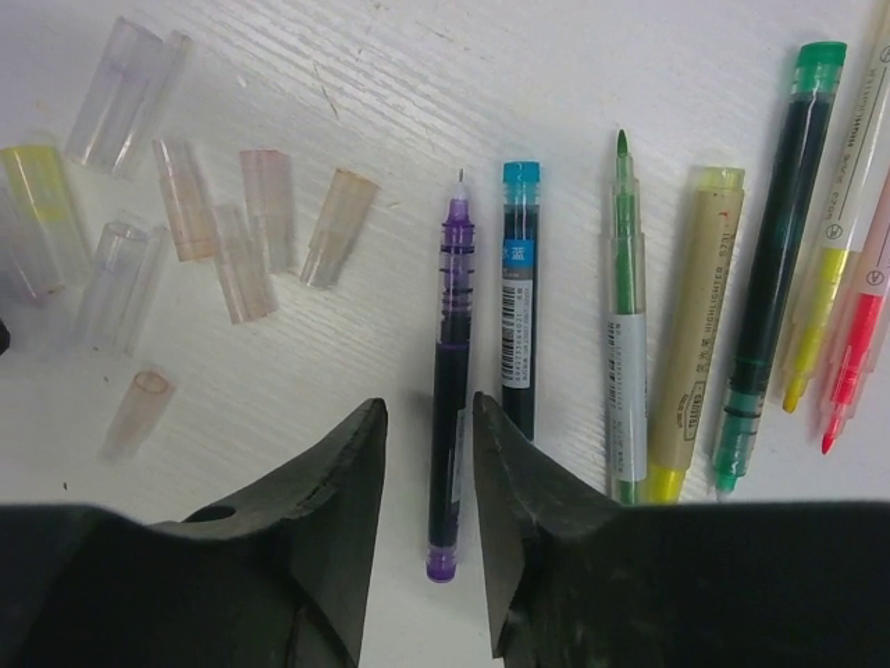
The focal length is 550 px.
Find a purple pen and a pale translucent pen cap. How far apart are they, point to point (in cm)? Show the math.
Purple pen: at (455, 253), depth: about 14.5 cm
Pale translucent pen cap: at (351, 194), depth: about 14.8 cm
Gap in the image plane: about 3.3 cm
Depth gap = 14.8 - 14.5 = 0.3 cm
Total distance = sqrt(gap in the image plane^2 + depth gap^2) = sqrt(3.3^2 + 0.3^2) = 3.3 cm
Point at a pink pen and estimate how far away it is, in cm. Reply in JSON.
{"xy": [860, 334], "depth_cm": 13.9}
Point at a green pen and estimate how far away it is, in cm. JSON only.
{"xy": [626, 320], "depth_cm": 14.6}
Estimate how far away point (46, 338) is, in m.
0.169
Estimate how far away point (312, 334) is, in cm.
16.0
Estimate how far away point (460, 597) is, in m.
0.178
